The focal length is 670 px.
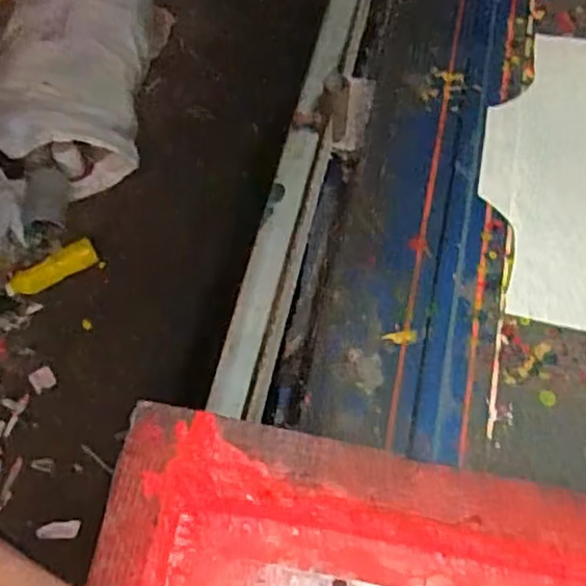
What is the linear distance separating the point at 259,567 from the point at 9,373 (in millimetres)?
1193

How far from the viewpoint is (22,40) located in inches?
62.54

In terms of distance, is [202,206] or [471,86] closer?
[471,86]

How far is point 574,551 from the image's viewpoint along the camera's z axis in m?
0.343

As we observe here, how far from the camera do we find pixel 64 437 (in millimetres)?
1383

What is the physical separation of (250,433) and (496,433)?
0.176 meters

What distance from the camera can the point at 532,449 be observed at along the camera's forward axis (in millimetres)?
435

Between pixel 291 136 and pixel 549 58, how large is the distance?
0.236 meters

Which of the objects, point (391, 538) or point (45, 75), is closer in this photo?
point (391, 538)

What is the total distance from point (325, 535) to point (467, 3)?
50.1 centimetres

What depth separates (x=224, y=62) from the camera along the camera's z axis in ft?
6.036

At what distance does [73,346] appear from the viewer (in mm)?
1481

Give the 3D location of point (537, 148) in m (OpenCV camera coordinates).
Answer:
(0.196, -0.117, 0.538)

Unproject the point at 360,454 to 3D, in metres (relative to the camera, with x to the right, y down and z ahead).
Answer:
(0.034, 0.083, 0.348)

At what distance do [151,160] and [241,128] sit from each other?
0.855 ft

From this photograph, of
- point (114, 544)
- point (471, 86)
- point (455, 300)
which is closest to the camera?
point (114, 544)

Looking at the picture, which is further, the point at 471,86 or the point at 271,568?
the point at 471,86

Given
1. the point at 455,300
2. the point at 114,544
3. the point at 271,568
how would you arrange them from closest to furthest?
the point at 114,544 → the point at 271,568 → the point at 455,300

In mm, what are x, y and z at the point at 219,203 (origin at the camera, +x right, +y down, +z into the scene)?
(-192, -235, 1732)

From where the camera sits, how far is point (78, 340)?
4.878ft

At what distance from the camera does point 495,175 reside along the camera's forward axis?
53.1 centimetres

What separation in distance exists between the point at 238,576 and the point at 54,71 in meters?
1.521

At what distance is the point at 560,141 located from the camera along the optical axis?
53.7 centimetres
